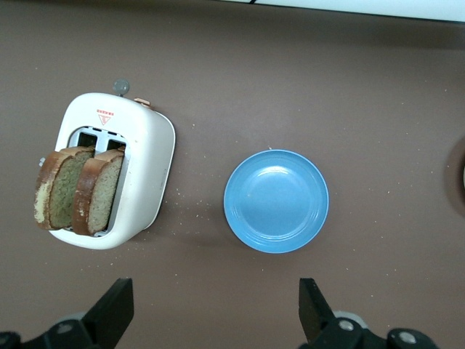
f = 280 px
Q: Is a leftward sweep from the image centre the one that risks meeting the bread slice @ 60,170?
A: Yes
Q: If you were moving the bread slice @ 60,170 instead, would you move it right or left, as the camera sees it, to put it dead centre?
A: Right
